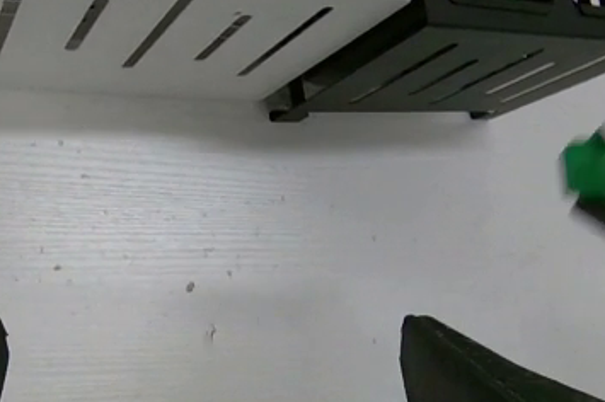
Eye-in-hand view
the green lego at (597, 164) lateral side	right
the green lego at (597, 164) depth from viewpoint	24 cm
